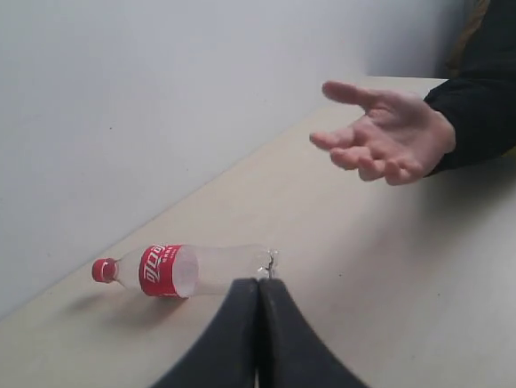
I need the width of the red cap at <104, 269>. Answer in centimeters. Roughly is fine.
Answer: That'd be about 3 cm.
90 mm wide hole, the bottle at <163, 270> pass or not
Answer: yes
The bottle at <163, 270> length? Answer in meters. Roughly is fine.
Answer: Roughly 0.23 m at its longest.
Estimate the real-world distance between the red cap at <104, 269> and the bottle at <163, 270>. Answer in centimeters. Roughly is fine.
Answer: 10 cm
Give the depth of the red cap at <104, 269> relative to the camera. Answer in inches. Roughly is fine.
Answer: Estimated at 22 in.
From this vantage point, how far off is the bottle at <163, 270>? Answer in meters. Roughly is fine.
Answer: Roughly 0.50 m.
